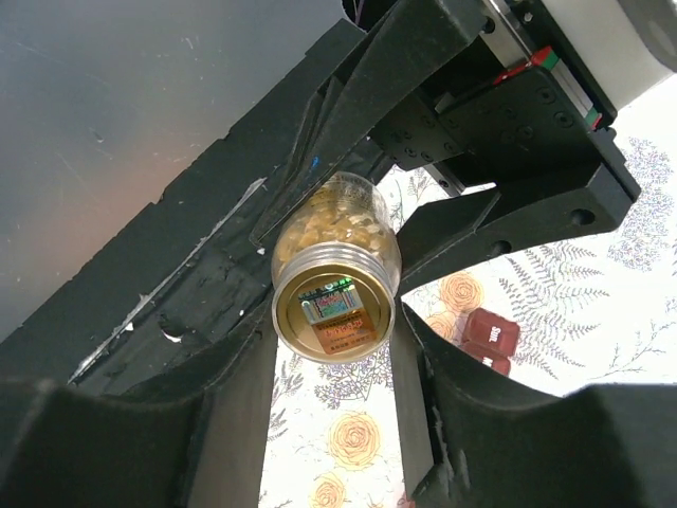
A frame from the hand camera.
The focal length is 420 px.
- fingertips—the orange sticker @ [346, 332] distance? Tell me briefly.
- Straight-line range from the fingertips to the orange sticker @ [346, 332]: 1.7 cm.
